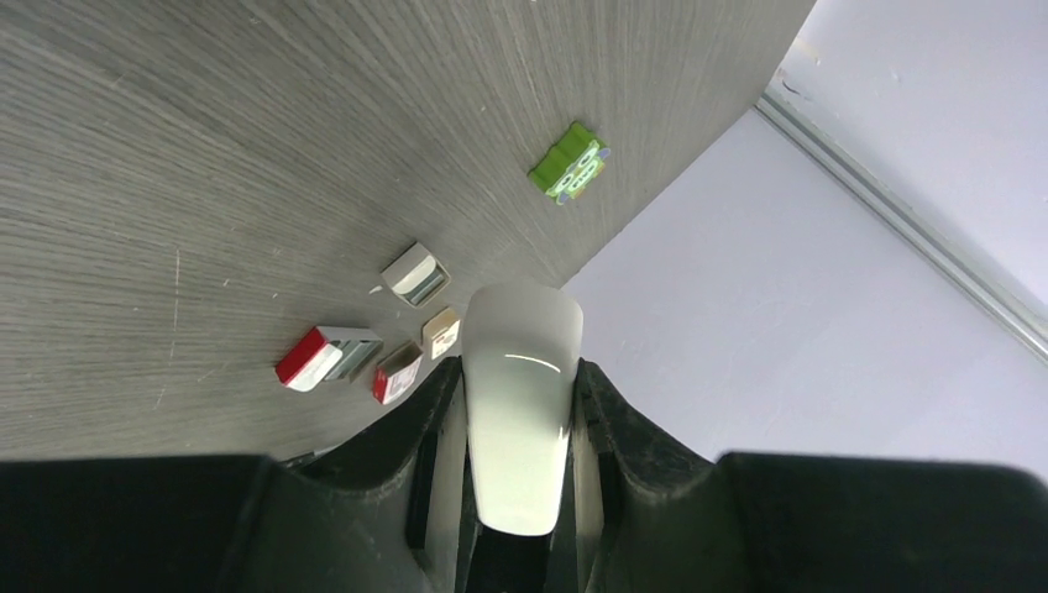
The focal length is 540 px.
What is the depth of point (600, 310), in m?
0.84
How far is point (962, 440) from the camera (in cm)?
75.4
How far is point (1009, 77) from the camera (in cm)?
51.0
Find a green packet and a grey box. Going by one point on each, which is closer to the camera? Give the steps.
Green packet: at (566, 162), depth ≈ 35.6 cm
Grey box: at (415, 274), depth ≈ 31.1 cm
Depths: 31.1 < 35.6
Answer: grey box
